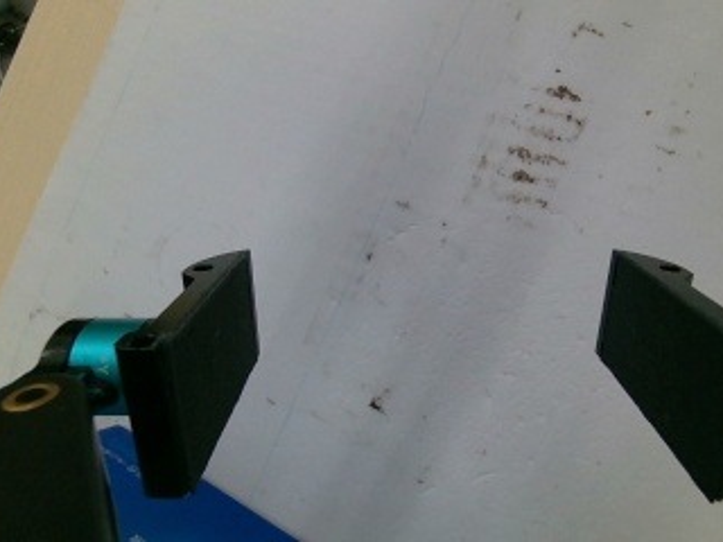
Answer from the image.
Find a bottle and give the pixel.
There isn't a bottle in this view.

